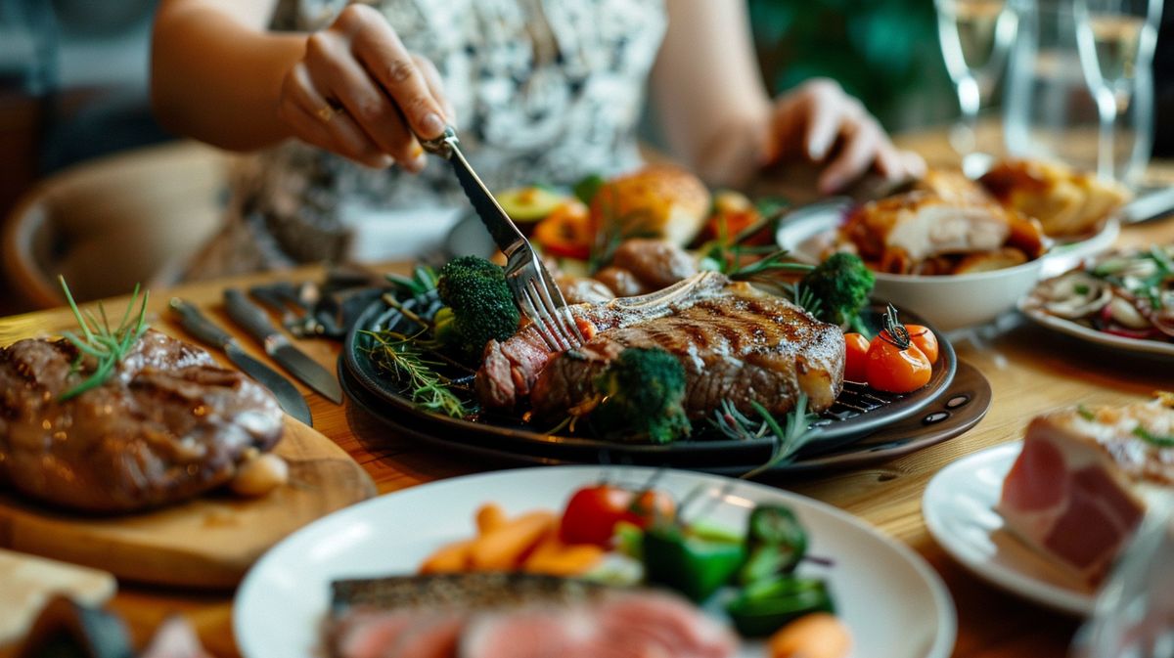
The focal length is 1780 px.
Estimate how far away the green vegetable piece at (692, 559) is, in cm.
75.1
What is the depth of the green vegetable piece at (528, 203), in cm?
131.4
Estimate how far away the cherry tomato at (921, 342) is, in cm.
98.2
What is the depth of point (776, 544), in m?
0.778
